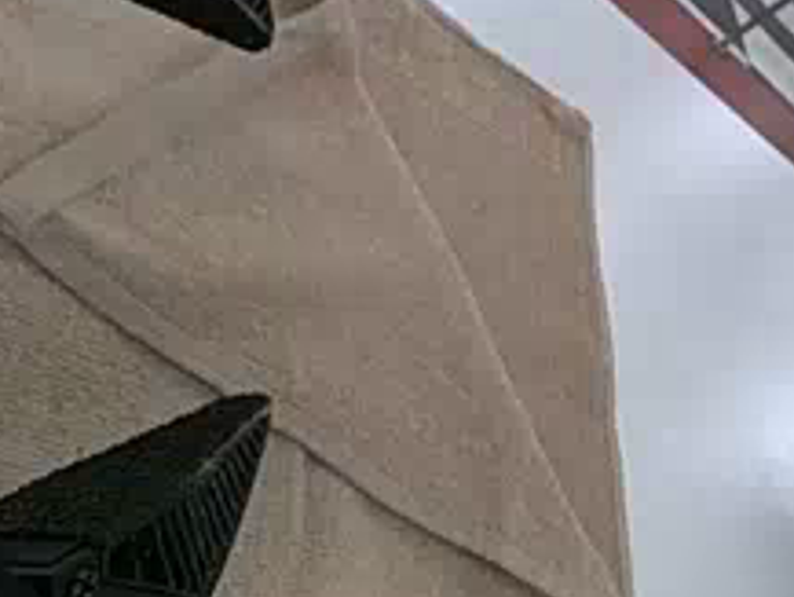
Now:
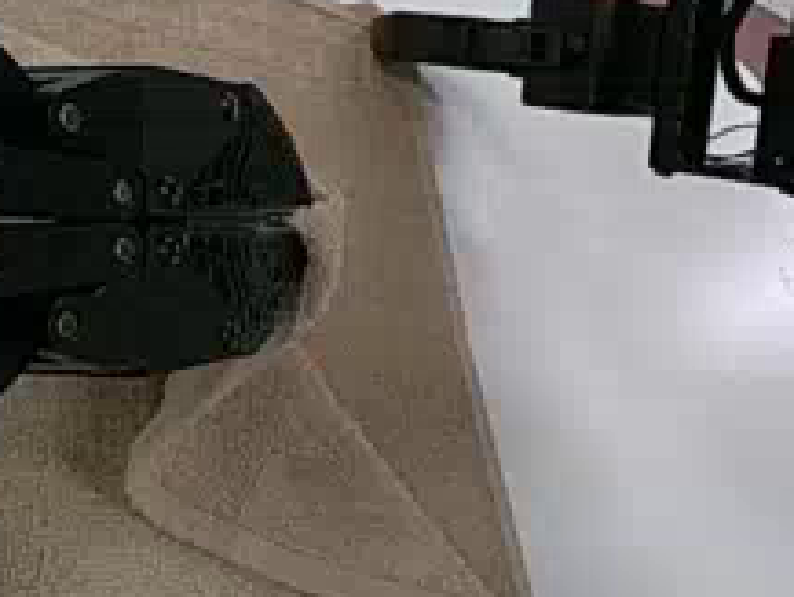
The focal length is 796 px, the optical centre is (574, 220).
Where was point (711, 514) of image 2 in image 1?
out of view
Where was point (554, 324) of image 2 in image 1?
[675, 401]
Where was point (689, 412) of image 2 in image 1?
[763, 514]
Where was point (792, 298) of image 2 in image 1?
out of view
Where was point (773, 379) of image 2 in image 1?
out of view
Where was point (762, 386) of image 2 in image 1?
out of view
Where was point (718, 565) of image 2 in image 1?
out of view
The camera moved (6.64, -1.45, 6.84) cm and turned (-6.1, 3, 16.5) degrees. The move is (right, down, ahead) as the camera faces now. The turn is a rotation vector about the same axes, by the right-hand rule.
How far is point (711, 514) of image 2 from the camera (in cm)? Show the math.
Match in image 1: out of view, so can't triangulate
Estimated depth: about 40.2 cm
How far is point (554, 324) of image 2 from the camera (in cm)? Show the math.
Match in image 1: (675, 401)
Lens distortion: small
Without the rotation = (675, 401) rotated by (6.1, -3, -16.5) degrees = (666, 285)
Disparity in x = 666 - 554 = 112 px
Pixels from centre = 666 - 574 = 92 px
Depth = (focal length * move right - pixels from centre * move ahead) / disparity = (796 * 6.64 - 92 * 6.84) / 112 = (5285.44 - 629.28) / 112 = 4656.16 / 112 = 41.6 cm
